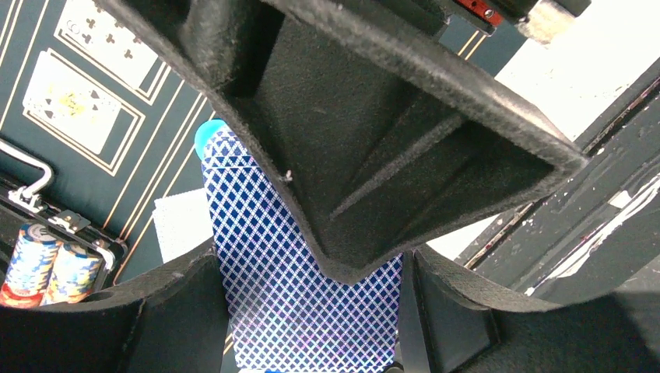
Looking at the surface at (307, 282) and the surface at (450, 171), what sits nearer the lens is the surface at (450, 171).
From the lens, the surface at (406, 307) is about 11.4 cm away.
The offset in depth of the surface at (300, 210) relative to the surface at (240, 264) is -3.1 cm.
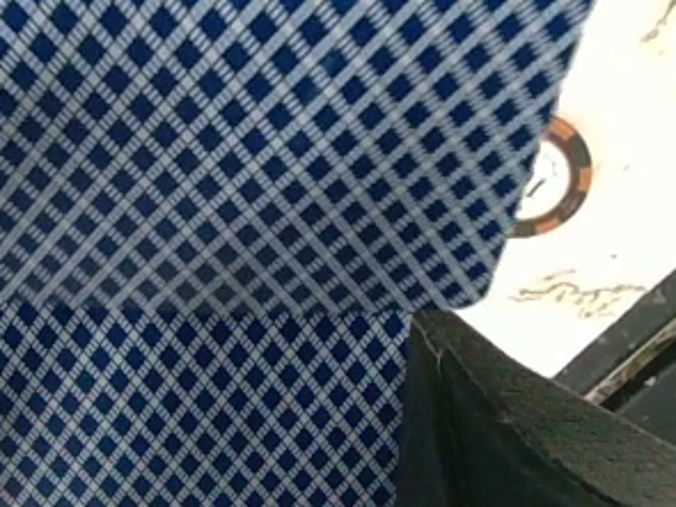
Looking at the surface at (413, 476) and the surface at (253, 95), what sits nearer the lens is the surface at (253, 95).
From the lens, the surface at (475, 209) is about 10.3 cm away.
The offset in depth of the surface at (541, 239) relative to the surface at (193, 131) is 23.3 cm.
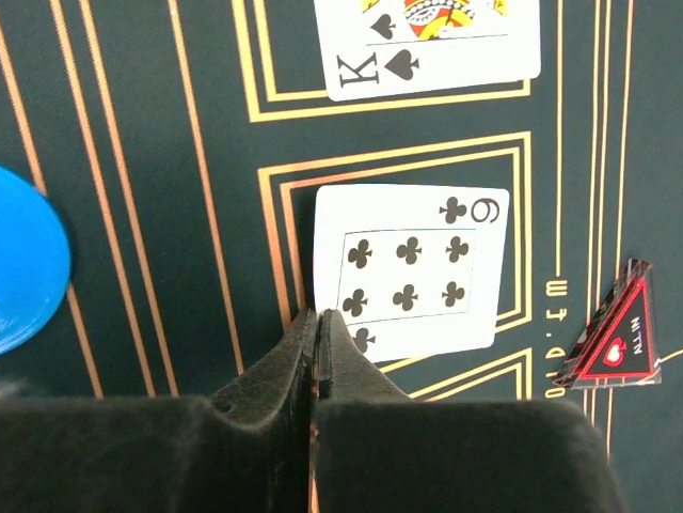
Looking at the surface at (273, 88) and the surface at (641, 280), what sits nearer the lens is the surface at (273, 88).
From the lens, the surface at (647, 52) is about 19.8 cm away.
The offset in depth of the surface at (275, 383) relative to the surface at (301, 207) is -5.8 cm.
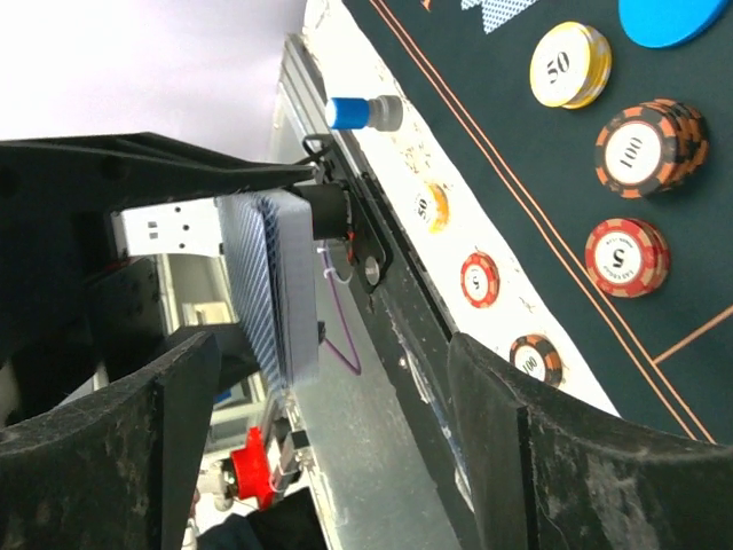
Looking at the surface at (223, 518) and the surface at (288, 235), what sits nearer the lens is the surface at (288, 235).
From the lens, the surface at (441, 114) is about 39.2 cm away.
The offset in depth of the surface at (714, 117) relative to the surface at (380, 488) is -38.2 cm.
